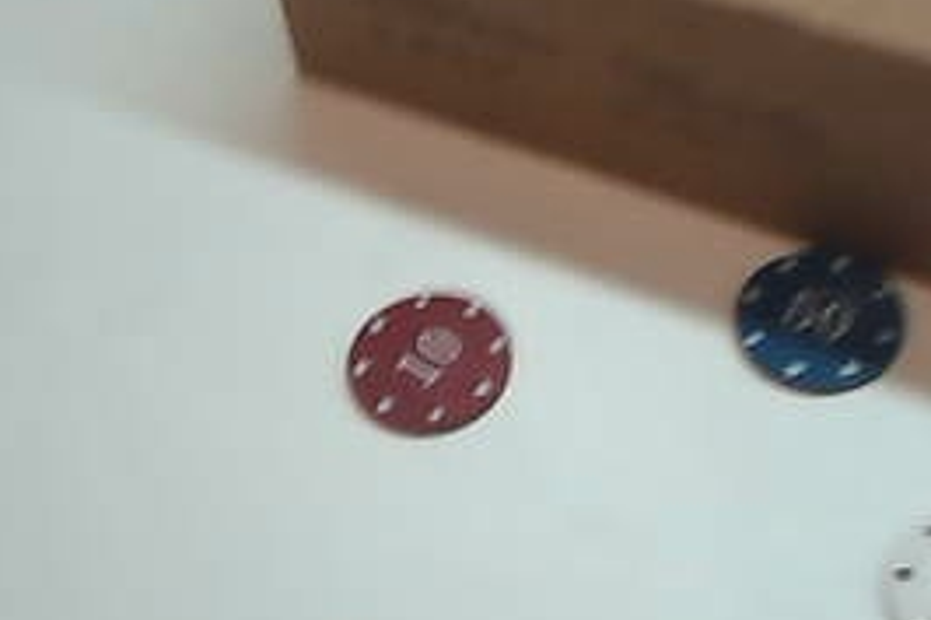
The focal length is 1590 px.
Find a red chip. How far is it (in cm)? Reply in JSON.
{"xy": [432, 359], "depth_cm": 36.7}
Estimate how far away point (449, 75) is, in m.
0.394
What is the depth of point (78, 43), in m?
0.440
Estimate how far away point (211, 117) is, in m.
0.420
